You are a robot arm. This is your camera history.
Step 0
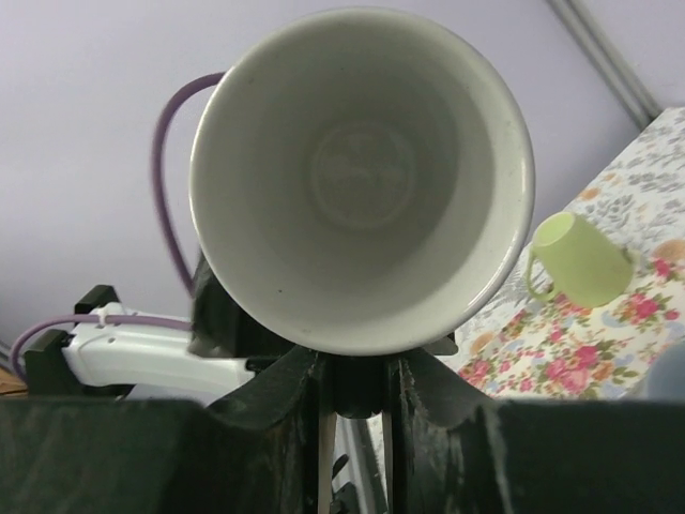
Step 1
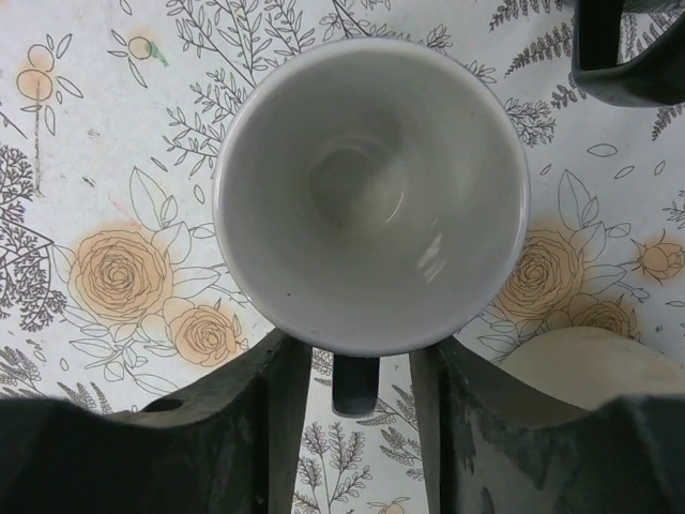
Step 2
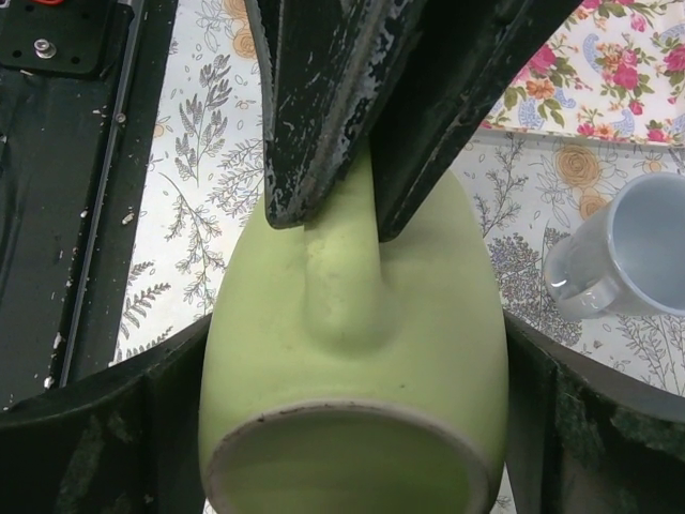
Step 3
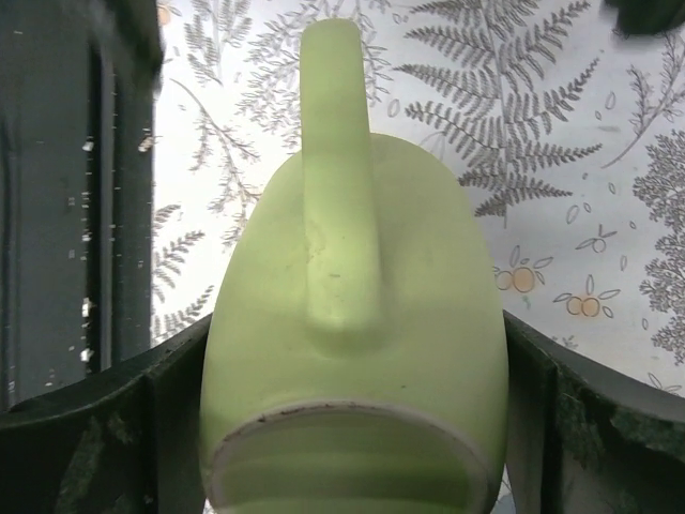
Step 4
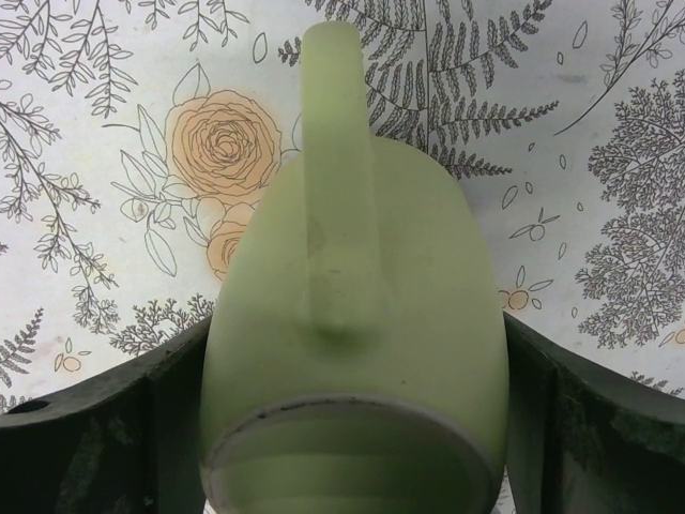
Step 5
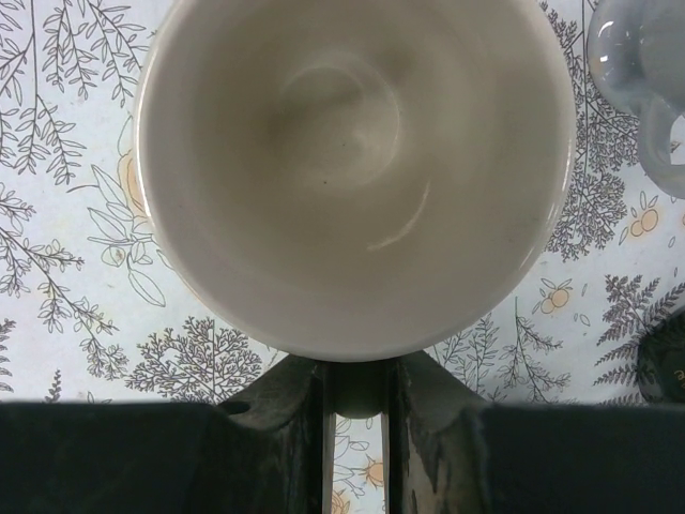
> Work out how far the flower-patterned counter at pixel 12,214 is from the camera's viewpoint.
7.4 in
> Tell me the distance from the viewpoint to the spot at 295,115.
5.0 in
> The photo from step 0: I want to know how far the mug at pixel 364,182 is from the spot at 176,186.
26.6 in
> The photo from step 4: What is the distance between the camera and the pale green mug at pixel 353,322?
3.3 in
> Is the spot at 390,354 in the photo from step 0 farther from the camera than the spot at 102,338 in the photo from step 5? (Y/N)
N
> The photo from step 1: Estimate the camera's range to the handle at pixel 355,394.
5.3 in
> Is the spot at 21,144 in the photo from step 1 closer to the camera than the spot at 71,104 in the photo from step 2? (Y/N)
Y
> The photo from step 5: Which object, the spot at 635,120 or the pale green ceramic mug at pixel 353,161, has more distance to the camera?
the spot at 635,120
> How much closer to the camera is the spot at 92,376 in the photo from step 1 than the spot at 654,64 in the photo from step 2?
8.0 in
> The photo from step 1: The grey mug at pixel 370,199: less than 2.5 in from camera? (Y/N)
N
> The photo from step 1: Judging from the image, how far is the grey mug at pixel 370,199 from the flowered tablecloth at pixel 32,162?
5.2 in
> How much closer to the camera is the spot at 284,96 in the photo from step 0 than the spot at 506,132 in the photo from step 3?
5.1 in
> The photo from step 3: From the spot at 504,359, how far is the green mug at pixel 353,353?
1.6 in
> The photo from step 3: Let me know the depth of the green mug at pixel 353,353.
3.2 in
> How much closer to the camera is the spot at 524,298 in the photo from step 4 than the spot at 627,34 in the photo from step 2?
8.2 in
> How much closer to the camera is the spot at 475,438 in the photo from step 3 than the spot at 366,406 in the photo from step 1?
2.0 in
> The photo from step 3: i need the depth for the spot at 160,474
3.6 in
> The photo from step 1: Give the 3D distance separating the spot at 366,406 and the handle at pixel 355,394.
0.2 in
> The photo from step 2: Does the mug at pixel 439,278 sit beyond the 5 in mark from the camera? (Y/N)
N
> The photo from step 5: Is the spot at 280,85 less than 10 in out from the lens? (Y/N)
Y
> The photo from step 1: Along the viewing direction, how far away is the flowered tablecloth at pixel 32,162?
7.2 in
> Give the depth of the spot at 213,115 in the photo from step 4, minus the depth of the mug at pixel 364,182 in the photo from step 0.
1.1 in
